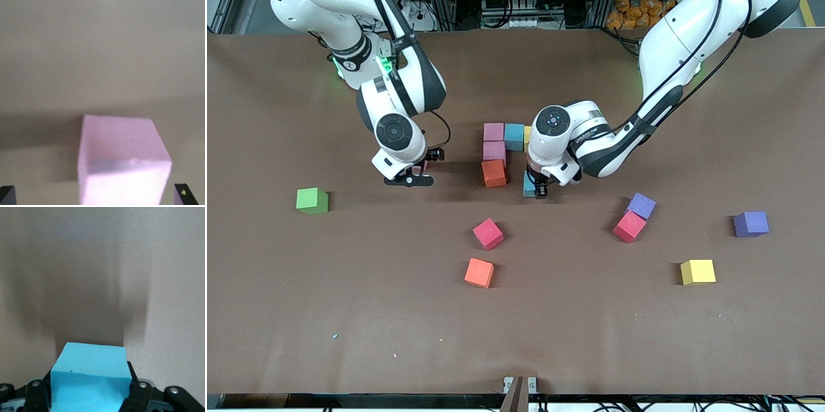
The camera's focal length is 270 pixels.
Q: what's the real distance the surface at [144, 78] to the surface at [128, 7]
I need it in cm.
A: 6.1 cm
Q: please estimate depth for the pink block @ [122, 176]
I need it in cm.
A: 19.4 cm
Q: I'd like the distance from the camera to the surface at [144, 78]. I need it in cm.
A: 22.6 cm
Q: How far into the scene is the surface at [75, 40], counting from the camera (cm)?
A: 20.3 cm
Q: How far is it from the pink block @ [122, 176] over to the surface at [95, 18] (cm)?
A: 11.7 cm
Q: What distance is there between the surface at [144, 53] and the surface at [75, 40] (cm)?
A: 5.7 cm
